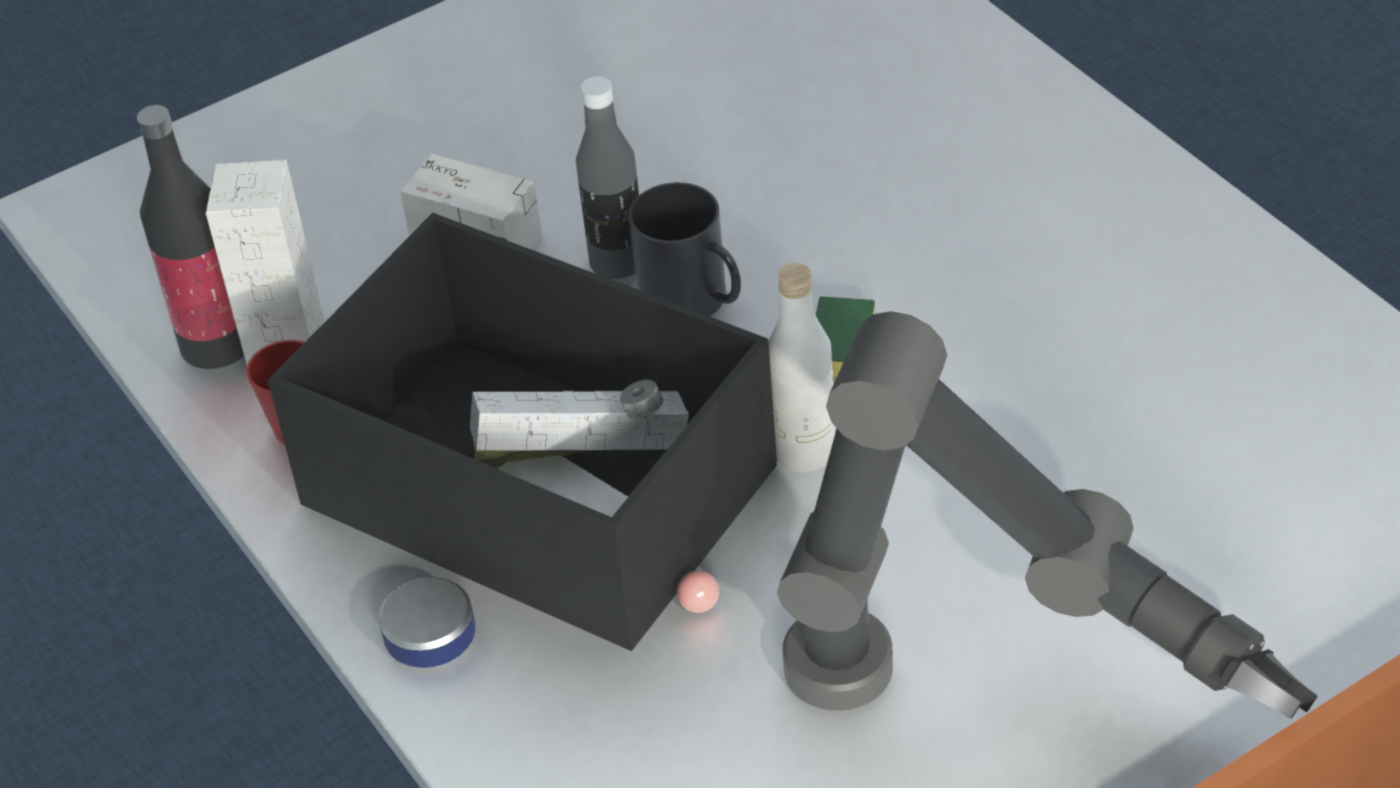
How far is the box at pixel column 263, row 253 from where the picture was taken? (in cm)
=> 254
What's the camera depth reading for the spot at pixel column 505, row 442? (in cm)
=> 242
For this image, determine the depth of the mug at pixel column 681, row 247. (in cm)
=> 258
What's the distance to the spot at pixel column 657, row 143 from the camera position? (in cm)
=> 286
